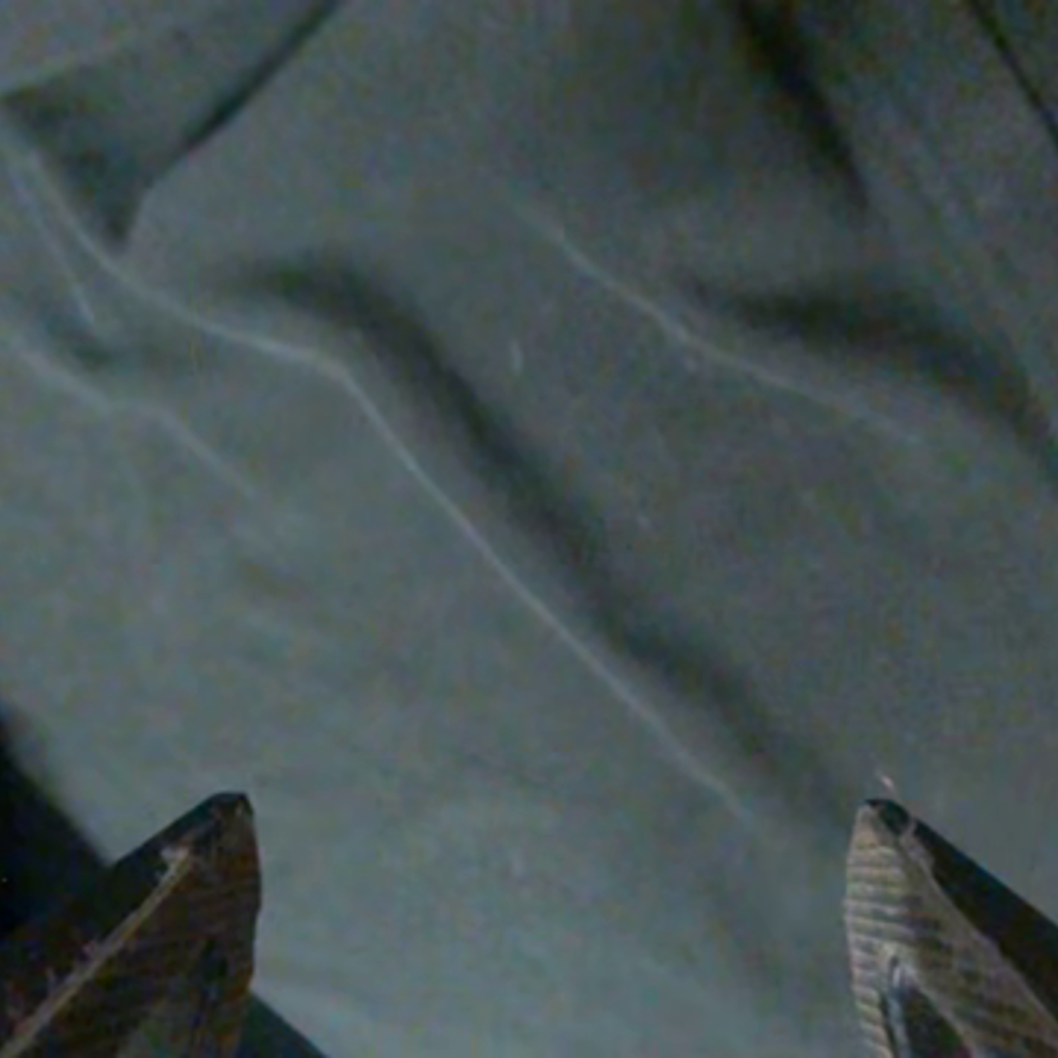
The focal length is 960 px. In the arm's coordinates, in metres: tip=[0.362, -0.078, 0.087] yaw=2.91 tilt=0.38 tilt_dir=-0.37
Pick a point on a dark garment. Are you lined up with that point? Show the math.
Dark garment: at (548, 424)
Where the gripper would land: (752, 532)
Offset right in the image ~ -0.042 m
Offset up in the image ~ 0.016 m
Image right, in the arm's axes = (cos(yaw), sin(yaw)) = (cos(2.91), sin(2.91)) = (-0.973, 0.230)
Image up, in the arm's axes = (-sin(yaw), cos(yaw)) = (-0.230, -0.973)
Move = offset right * image right + offset up * image up = -0.042 * (-0.973, 0.230) + 0.016 * (-0.230, -0.973) = (0.037, -0.025) m
Goal = tip + move = (0.362, -0.078) + (0.037, -0.025) = (0.399, -0.103) m
Distance to move = sqrt(0.037**2 + (-0.025)**2) = 0.045 m
Lined up (within 0.02 m)? 0.045 >= 0.02, so no
